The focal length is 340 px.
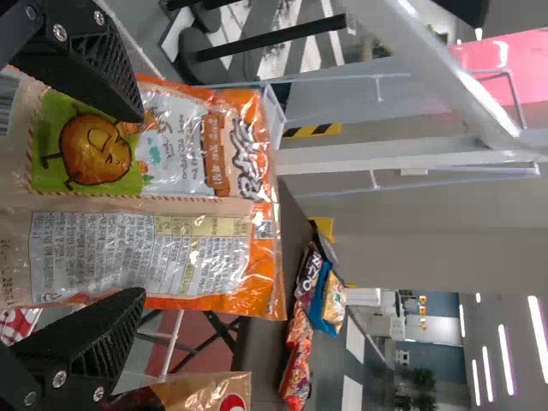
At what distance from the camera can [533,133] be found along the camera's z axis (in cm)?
20.4

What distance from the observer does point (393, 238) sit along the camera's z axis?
1.53 m

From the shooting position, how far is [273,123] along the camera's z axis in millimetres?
1816

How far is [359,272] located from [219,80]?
149.9 centimetres

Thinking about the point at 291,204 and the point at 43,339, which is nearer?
the point at 43,339

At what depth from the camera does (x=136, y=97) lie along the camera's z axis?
0.14 m

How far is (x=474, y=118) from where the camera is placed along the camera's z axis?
7.85 inches

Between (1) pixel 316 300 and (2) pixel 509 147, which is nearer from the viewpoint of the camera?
(2) pixel 509 147

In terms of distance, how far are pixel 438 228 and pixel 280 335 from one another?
813 mm

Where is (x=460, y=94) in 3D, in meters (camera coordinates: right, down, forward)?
(0.102, -0.061, 0.187)

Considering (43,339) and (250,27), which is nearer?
(43,339)

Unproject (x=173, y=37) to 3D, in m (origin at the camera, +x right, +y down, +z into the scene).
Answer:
(-0.566, -0.905, 1.818)

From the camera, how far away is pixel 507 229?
1299 mm

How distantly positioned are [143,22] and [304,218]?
1235 mm

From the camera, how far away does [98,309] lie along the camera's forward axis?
133mm

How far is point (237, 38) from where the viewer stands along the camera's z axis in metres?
2.50

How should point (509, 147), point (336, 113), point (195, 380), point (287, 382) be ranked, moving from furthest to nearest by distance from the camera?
point (336, 113), point (287, 382), point (509, 147), point (195, 380)

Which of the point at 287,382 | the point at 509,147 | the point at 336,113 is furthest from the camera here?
the point at 336,113

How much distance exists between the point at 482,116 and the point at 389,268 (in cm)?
172.7

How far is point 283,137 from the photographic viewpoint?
2010mm

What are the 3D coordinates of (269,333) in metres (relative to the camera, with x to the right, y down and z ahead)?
(-0.026, 0.400, 1.033)

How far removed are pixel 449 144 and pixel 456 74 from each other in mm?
49

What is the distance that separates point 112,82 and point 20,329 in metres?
0.21
